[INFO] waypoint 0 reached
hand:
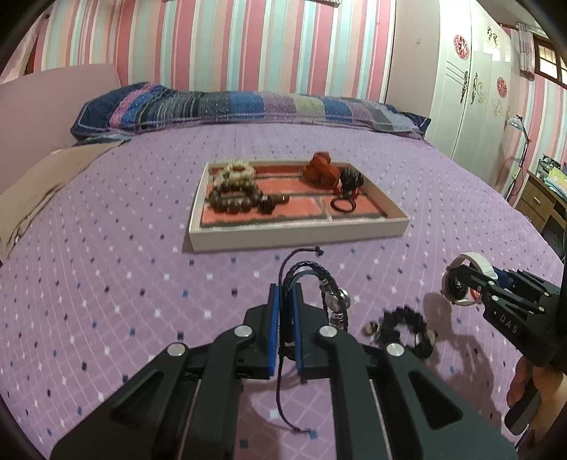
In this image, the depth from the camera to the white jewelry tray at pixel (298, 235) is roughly 28.0 cm.
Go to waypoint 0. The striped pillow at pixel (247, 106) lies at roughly 93.2 cm from the camera.
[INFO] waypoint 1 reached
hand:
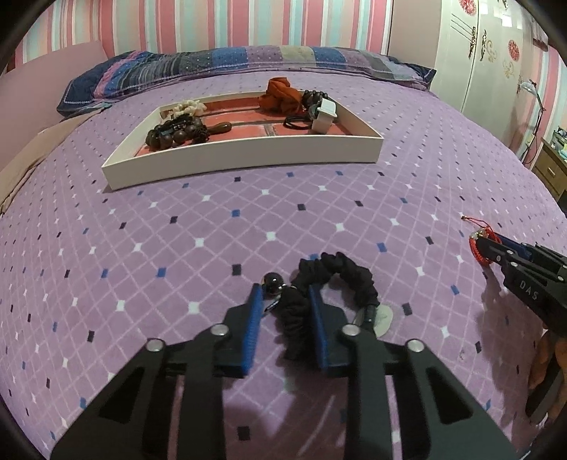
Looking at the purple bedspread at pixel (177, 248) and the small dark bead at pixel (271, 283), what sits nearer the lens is the small dark bead.
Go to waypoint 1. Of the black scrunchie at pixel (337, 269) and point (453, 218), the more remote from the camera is point (453, 218).
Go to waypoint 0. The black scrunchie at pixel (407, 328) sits 19.4 cm from the camera.
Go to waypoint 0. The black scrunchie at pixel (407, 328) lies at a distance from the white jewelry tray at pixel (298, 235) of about 17.8 cm.
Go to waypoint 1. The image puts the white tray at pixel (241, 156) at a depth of 20.8 cm.
